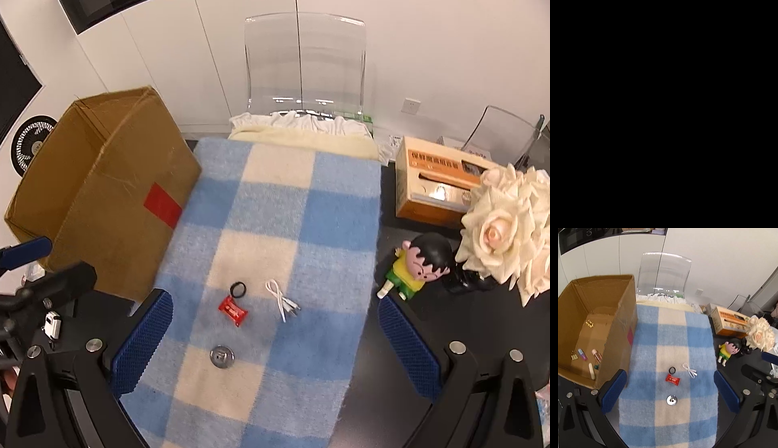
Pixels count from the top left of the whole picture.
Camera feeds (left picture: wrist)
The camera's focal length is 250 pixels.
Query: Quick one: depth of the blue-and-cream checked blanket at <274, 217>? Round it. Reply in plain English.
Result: By my estimate, the blue-and-cream checked blanket at <274, 217> is 43 cm from the camera.
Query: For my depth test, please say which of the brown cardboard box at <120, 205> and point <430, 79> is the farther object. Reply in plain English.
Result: From the camera's viewpoint, the farther of the brown cardboard box at <120, 205> and point <430, 79> is point <430, 79>.
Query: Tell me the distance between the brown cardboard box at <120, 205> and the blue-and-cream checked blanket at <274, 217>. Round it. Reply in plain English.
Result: As the crow flies, the brown cardboard box at <120, 205> to the blue-and-cream checked blanket at <274, 217> is 25 cm.
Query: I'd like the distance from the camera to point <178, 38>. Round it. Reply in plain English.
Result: In this image, the depth of point <178, 38> is roughly 89 cm.
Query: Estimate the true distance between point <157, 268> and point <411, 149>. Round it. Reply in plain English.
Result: The real-world distance between point <157, 268> and point <411, 149> is approximately 50 cm.
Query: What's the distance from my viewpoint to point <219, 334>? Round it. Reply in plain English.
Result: In camera coordinates, point <219, 334> has a depth of 36 cm.
